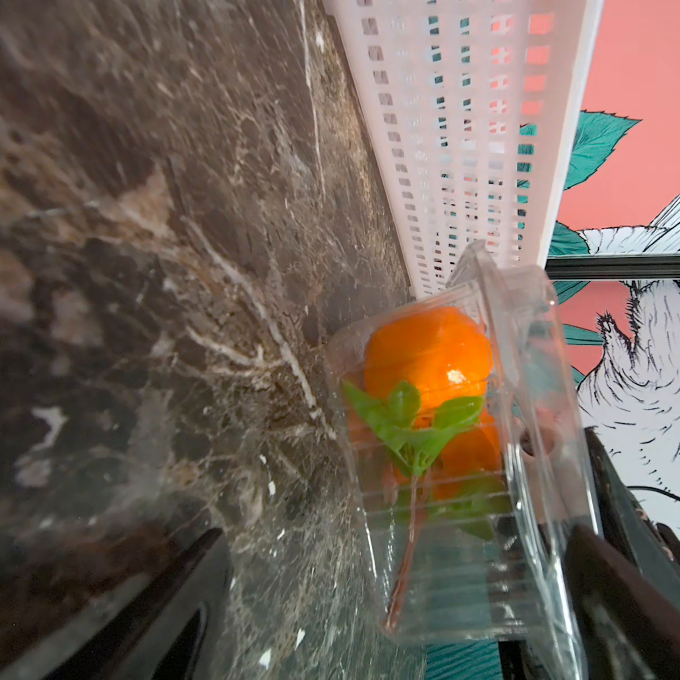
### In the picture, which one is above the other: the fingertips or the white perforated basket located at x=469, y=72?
the white perforated basket located at x=469, y=72

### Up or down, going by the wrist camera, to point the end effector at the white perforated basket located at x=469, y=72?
up

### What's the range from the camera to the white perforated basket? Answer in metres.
0.173 m

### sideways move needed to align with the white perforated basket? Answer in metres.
right by 0.035 m

